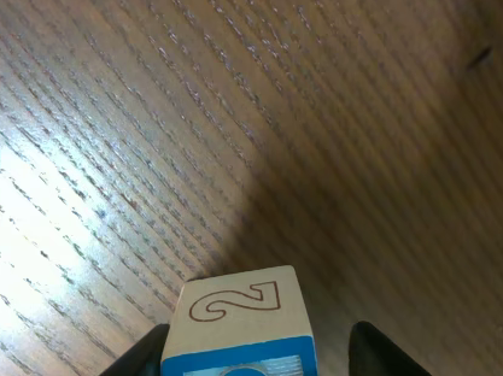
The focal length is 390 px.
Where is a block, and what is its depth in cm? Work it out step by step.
Pixel: (239, 352)
Opposite edges: (161, 363), (314, 345)
Span in pixels = √((314 − 161)² + (363 − 345)²) = 154 px
True span ≈ 2.9 cm
Depth = focal length × true span / span in pixels = 390 × 2.9 / 154 = 7.3 cm
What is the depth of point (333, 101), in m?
0.09
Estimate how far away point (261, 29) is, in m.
0.09
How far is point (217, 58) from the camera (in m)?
0.09
